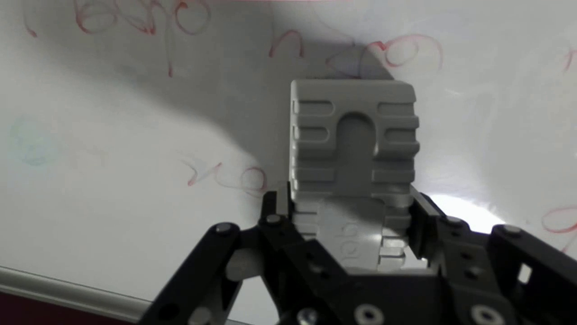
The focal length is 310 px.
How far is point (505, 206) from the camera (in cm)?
19.6
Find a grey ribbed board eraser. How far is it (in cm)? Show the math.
Location: (353, 118)
Edges: (289, 173), (414, 175)
Size in the image = √((414 − 289)² + (175 − 173)²) = 125 px
Physical size ≈ 5.7 cm
Depth = focal length × physical size ÷ size in the image = 310 × 5.7 ÷ 125 = 14.1 cm
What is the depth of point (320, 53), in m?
0.177
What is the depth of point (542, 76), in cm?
16.8
